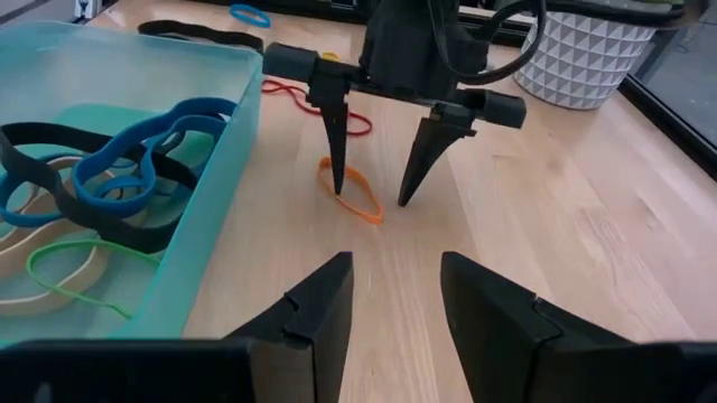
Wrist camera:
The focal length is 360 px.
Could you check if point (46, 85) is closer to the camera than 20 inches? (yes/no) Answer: yes
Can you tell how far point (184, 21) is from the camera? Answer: approximately 48.1 centimeters
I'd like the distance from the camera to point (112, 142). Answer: approximately 22.9 centimeters
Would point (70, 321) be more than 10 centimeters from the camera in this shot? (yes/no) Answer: yes
